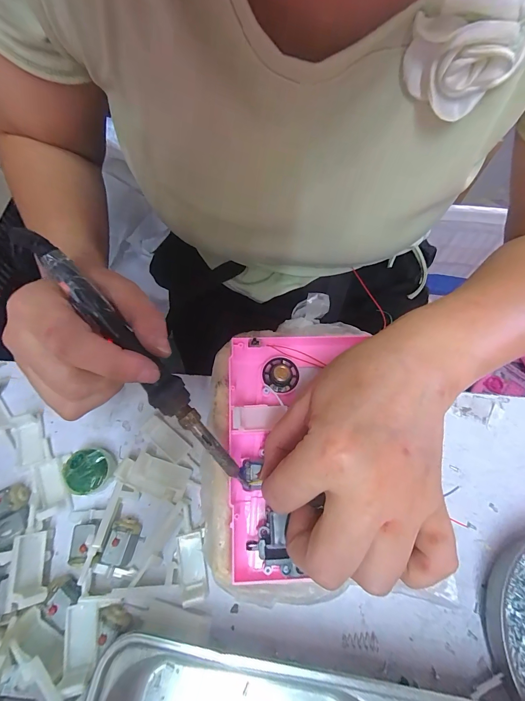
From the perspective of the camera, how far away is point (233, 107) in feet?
0.628

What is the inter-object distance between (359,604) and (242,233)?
285mm

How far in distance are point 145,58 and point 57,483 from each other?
0.949 ft

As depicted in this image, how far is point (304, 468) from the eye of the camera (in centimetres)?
14.8

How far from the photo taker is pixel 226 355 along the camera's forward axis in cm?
25.4

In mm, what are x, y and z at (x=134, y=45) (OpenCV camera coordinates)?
(-73, -174, 180)

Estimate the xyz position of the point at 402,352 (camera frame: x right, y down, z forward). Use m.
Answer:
(0.076, 0.001, 0.172)

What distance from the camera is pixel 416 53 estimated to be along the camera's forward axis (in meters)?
0.156

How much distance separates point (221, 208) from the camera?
235mm

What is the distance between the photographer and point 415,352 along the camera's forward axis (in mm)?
174

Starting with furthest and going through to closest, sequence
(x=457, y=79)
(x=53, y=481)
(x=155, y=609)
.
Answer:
(x=53, y=481) > (x=155, y=609) > (x=457, y=79)

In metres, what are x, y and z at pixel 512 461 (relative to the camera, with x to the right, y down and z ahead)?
(0.212, 0.094, 0.267)

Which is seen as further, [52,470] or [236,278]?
[236,278]

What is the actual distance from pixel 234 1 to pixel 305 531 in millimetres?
265

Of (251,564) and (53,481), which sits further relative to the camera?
(53,481)

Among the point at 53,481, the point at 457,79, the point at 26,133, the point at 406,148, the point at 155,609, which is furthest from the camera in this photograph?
the point at 26,133

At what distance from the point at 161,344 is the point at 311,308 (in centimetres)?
14.6

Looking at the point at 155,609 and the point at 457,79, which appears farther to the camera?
the point at 155,609

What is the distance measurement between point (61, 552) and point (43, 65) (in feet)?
1.124

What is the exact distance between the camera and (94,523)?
22.6 centimetres

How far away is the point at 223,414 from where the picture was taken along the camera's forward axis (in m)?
0.233

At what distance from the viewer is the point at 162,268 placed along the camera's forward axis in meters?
0.456
